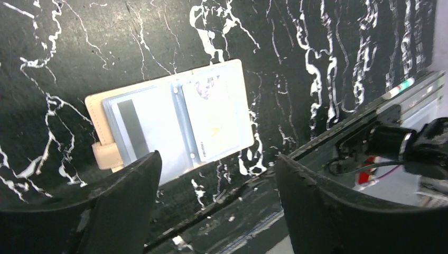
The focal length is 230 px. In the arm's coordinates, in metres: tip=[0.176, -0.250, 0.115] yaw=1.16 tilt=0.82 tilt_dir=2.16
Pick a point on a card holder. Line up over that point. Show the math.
Card holder: pixel (100, 132)
Where the gripper would land: (172, 130)
Error right in the picture: about -0.063 m
Error up in the picture: about 0.004 m
Picture right, in the arm's axes = (cos(yaw), sin(yaw)) = (cos(1.16), sin(1.16)) = (0.399, 0.917)
Picture up, in the arm's axes = (-sin(yaw), cos(yaw)) = (-0.917, 0.399)
Move = error right * picture right + error up * picture up = -0.063 * (0.399, 0.917) + 0.004 * (-0.917, 0.399) = (-0.029, -0.056) m
Target = tip + move = (0.176, -0.250) + (-0.029, -0.056) = (0.147, -0.306) m
Distance to move = sqrt((-0.029)^2 + (-0.056)^2) = 0.063 m
Lined up before the move (within 0.02 m)? 0.063 >= 0.02, so no
